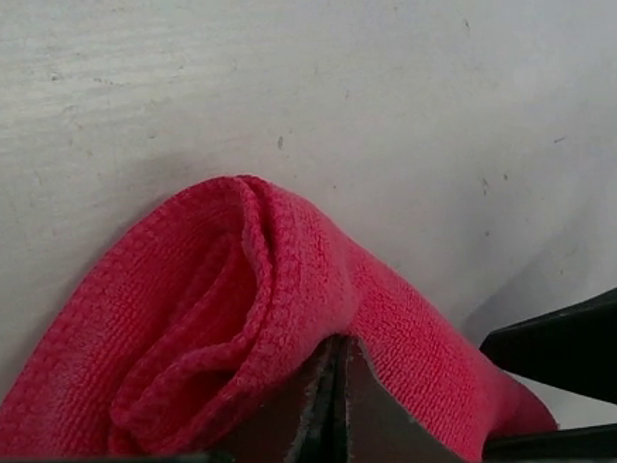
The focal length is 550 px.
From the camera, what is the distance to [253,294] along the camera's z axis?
0.137 m

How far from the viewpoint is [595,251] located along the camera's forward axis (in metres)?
0.284

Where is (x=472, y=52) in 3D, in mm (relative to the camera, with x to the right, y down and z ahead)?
(66, -72, 218)

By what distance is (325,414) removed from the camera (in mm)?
92

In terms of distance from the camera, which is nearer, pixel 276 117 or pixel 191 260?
pixel 191 260

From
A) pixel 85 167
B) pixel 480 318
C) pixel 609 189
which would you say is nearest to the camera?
pixel 85 167

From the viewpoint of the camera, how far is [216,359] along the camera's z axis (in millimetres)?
120

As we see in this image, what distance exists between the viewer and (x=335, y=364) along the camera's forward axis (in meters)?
0.119

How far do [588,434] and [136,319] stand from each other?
0.123 m

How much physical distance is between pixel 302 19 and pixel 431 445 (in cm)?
13.8

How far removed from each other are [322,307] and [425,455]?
0.197 feet

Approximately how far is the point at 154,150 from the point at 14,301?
0.049 m

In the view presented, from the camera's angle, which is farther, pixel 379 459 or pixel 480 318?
pixel 480 318

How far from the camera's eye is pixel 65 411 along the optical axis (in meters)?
0.128

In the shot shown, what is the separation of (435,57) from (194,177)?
0.352 ft

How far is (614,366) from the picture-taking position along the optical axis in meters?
0.187

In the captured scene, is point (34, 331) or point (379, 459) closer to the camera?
point (379, 459)

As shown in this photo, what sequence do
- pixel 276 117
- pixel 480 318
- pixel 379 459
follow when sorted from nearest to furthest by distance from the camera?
pixel 379 459 → pixel 276 117 → pixel 480 318

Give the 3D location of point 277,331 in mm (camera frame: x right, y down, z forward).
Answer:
(-6, 21, 118)

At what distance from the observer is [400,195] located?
19.9cm

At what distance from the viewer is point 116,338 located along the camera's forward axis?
13.4 cm

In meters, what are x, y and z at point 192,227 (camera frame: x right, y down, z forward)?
(-0.029, -0.001, 0.143)

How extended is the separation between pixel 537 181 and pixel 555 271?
1.90 inches
